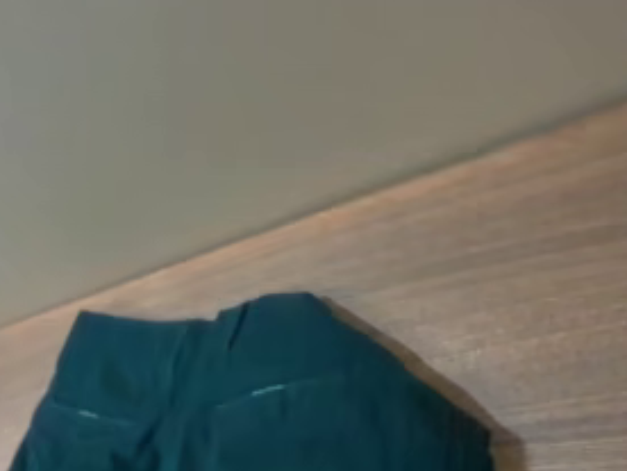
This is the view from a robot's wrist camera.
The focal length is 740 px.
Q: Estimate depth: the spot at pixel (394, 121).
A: Approx. 542 millimetres.
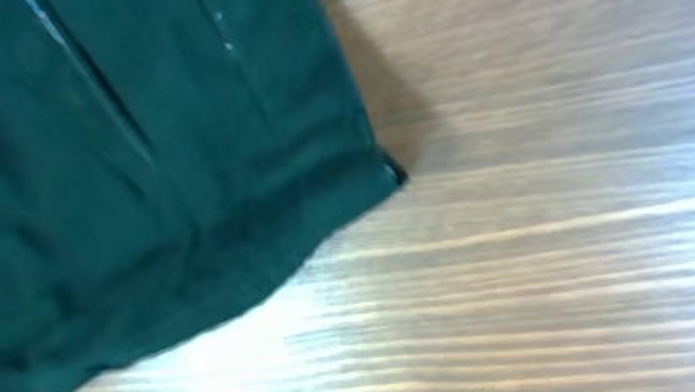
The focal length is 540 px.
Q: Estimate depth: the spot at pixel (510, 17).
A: Approx. 188 millimetres.
